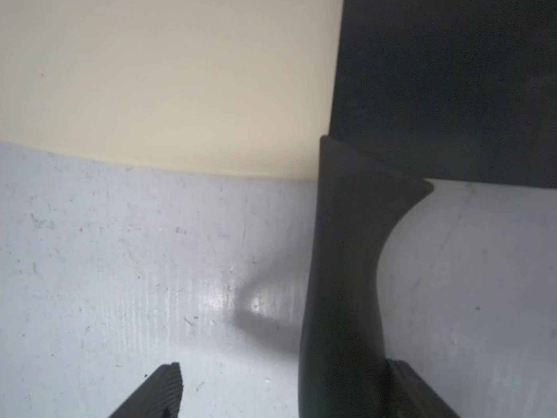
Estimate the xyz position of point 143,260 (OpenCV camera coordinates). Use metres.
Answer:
(-0.062, 0.022, 0.113)

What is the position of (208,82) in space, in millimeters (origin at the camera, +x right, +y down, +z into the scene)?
(-26, -42, 93)

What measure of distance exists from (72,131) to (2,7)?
5.7cm

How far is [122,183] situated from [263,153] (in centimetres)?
6.5

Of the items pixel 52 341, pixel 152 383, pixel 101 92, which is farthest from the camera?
pixel 52 341

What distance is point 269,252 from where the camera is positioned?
0.337ft

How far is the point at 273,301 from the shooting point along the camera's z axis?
4.16 inches

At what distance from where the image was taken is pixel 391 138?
8.5 cm

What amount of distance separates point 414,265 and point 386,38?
6.6 centimetres

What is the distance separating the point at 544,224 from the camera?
8.8 cm

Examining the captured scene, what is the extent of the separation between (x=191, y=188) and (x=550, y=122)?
11.1 cm

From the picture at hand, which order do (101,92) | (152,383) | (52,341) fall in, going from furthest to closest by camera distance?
(52,341), (101,92), (152,383)

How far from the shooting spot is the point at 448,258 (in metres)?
0.094

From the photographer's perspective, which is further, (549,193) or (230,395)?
(230,395)

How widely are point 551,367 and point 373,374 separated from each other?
0.056 m

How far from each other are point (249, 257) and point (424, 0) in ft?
0.295

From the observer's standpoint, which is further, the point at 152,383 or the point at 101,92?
the point at 101,92

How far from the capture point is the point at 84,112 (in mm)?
104

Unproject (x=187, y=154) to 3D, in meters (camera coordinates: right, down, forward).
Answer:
(-0.036, -0.020, 0.100)

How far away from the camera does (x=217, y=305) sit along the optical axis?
0.110 m

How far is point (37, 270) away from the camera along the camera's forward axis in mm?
126

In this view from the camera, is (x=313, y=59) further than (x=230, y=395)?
No

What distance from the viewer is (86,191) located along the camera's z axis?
113 mm
